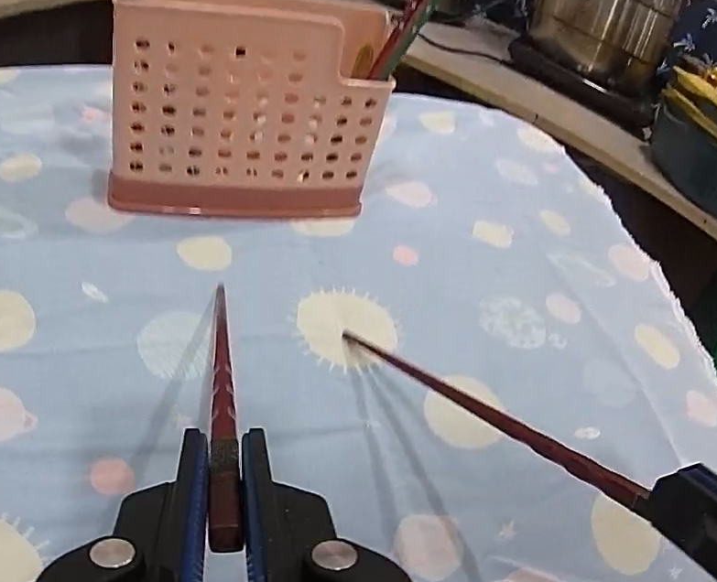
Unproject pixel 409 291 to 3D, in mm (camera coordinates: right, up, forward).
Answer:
(34, 0, 376)

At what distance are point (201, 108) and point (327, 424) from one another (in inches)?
8.04

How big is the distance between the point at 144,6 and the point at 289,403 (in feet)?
0.77

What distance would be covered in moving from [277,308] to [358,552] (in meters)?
0.26

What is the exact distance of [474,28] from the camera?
114.2 centimetres

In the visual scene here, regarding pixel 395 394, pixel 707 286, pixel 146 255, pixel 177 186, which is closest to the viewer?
pixel 395 394

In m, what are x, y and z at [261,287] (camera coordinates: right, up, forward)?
(-0.059, 0.002, 0.340)

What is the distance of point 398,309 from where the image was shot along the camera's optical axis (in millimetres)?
360

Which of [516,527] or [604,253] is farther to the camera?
[604,253]

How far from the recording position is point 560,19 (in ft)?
2.81

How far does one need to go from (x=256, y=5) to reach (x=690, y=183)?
0.65 m

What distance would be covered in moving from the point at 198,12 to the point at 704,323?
0.92 meters

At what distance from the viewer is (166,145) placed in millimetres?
339

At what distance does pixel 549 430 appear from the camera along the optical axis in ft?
1.03

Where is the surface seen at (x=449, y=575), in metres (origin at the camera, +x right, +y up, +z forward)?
(0.047, -0.127, 0.232)

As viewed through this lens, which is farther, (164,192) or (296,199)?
(296,199)

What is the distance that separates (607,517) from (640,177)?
0.58 m

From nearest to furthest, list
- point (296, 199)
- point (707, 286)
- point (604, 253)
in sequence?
point (296, 199), point (604, 253), point (707, 286)

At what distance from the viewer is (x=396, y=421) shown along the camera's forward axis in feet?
0.96

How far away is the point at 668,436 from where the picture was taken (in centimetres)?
33.1

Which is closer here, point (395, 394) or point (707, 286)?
point (395, 394)

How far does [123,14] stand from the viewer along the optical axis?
0.28 meters

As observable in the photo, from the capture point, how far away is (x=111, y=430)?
23.5 centimetres
